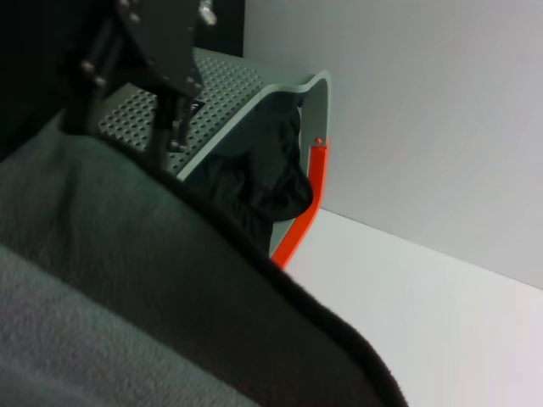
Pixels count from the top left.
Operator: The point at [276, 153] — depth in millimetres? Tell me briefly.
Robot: Estimated at 591mm.
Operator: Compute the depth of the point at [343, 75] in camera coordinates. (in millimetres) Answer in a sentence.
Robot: The camera is 741mm from the point at [343, 75].
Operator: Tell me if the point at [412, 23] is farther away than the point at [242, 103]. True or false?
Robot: true
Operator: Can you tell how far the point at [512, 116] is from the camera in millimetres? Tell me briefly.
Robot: Maybe 661mm.
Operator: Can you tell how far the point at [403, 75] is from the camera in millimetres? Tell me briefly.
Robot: Roughly 700mm.
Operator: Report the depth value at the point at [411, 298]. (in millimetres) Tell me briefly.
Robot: Estimated at 725mm.
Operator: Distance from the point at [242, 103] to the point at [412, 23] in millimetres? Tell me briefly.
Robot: Looks like 279mm.
